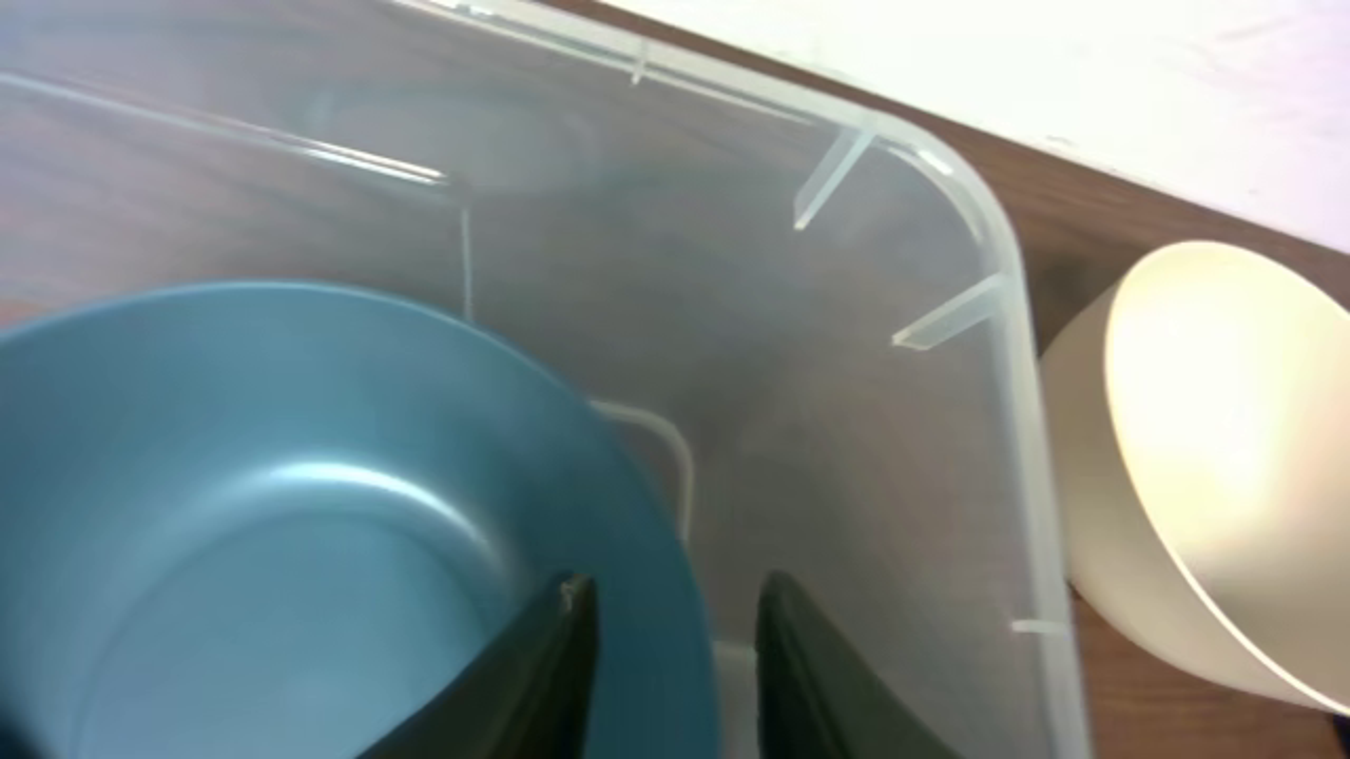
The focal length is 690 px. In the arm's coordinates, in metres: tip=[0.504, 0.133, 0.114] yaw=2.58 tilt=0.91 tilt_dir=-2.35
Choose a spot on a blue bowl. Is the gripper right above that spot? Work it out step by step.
Blue bowl: at (306, 481)
Where the gripper would land: (595, 654)
Gap right in the image ≈ -0.066 m
Gap up in the image ≈ 0.035 m
Image right, in the arm's axes = (cos(yaw), sin(yaw)) = (cos(2.58), sin(2.58)) = (-0.846, 0.533)
Image up, in the arm's axes = (-sin(yaw), cos(yaw)) = (-0.533, -0.846)
Move = gap right × image right + gap up × image up = -0.066 × (-0.846, 0.533) + 0.035 × (-0.533, -0.846) = (0.037, -0.065) m
Goal = tip + move = (0.504, 0.133) + (0.037, -0.065) = (0.541, 0.068) m
Length of the move = √(0.037² + (-0.065)²) = 0.075 m
Lined up (within 0.02 m)? 0.075 ≥ 0.02, so no
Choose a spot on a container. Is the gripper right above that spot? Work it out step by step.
Container: at (705, 230)
Where the gripper would land: (595, 654)
Gap right in the image ≈ 0.012 m
Gap up in the image ≈ 0.081 m
Image right, in the arm's axes = (cos(yaw), sin(yaw)) = (cos(2.58), sin(2.58)) = (-0.846, 0.533)
Image up, in the arm's axes = (-sin(yaw), cos(yaw)) = (-0.533, -0.846)
Move = gap right × image right + gap up × image up = 0.012 × (-0.846, 0.533) + 0.081 × (-0.533, -0.846) = (-0.053, -0.062) m
Goal = tip + move = (0.504, 0.133) + (-0.053, -0.062) = (0.451, 0.071) m
Length of the move = √((-0.053)² + (-0.062)²) = 0.082 m
Lined up (within 0.02 m)? 0.082 ≥ 0.02, so no
